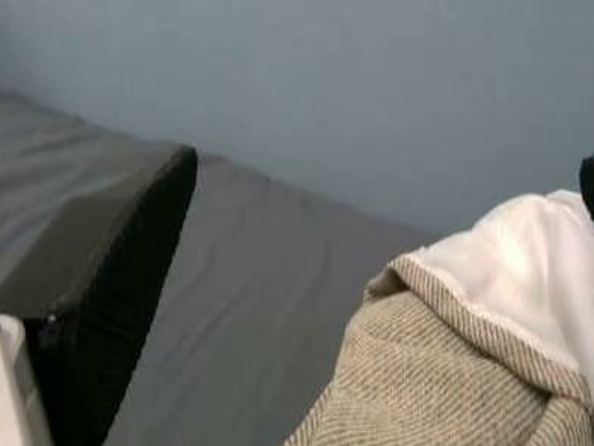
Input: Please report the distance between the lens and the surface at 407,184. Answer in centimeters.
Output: 79.8cm.
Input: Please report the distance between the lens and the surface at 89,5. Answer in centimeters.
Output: 95.5cm.
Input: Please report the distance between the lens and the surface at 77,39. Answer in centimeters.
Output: 98.6cm.
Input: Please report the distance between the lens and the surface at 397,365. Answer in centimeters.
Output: 41.2cm.
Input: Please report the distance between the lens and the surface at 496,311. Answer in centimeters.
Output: 43.9cm.
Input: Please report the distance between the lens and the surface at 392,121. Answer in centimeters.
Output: 78.3cm.
